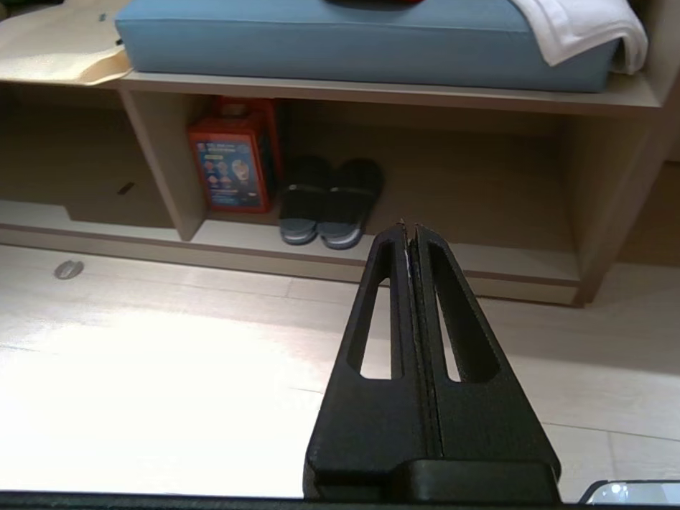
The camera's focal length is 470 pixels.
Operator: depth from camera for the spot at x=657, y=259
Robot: 0.961 meters
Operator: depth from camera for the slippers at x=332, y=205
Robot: 0.998 meters
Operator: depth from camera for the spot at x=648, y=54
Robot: 0.650 meters
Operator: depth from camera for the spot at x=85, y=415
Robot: 0.818 meters
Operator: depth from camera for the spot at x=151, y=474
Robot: 0.740 meters
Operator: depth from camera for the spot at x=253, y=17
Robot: 0.667 meters
